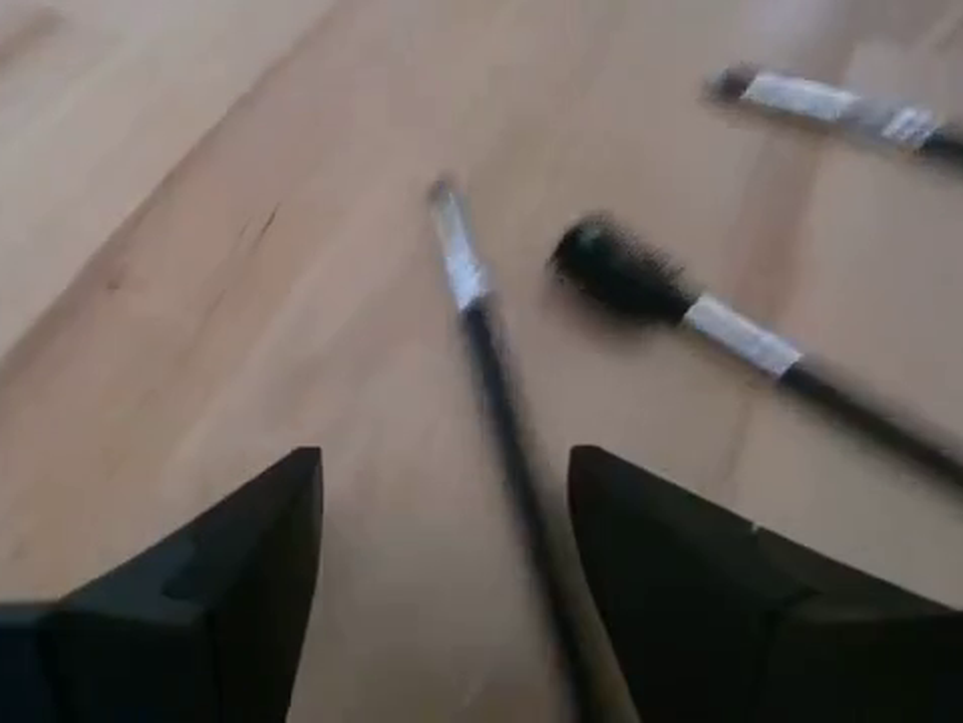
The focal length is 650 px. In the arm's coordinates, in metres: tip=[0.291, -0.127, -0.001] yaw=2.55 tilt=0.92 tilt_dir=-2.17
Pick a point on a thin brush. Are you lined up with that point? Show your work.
Thin brush: pixel (504, 410)
Spot straight below the gripper: (445, 512)
Offset right in the picture ≈ 0.013 m
Offset up in the picture ≈ 0.021 m
Picture right, in the arm's axes = (cos(yaw), sin(yaw)) = (cos(2.55), sin(2.55)) = (-0.830, 0.558)
Picture up, in the arm's axes = (-sin(yaw), cos(yaw)) = (-0.558, -0.830)
Move = offset right × picture right + offset up × picture up = 0.013 × (-0.830, 0.558) + 0.021 × (-0.558, -0.830) = (-0.023, -0.010) m
Target = tip + move = (0.291, -0.127) + (-0.023, -0.010) = (0.268, -0.137) m
Length of the move = √((-0.023)² + (-0.010)²) = 0.025 m
Lined up (within 0.02 m)? 0.025 ≥ 0.02, so no
